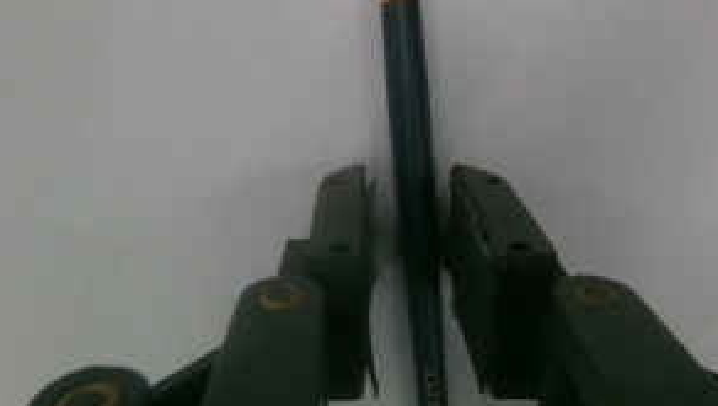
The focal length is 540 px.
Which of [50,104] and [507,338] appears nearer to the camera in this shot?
[507,338]

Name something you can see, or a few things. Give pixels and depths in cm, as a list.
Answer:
- stick (411, 188): 9.3 cm

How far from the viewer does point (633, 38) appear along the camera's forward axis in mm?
108

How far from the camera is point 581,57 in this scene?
0.354 ft

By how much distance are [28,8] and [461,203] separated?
0.093 meters

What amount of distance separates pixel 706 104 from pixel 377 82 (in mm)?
69

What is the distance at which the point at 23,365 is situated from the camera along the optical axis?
11.5 centimetres

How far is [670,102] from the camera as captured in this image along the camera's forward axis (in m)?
0.110

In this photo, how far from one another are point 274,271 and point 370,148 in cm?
3.3

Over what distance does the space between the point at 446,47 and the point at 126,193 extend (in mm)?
72

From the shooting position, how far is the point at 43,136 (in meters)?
0.108

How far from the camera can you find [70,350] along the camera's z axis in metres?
0.115

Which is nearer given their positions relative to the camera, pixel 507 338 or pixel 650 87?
pixel 507 338

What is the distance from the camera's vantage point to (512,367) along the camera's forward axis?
0.074 metres

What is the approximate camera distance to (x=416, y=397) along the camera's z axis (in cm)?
11.5

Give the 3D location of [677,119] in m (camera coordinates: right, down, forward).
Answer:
(0.067, -0.018, 0.110)

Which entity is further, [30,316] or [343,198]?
[30,316]

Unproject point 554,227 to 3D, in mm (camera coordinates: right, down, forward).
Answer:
(41, 5, 113)
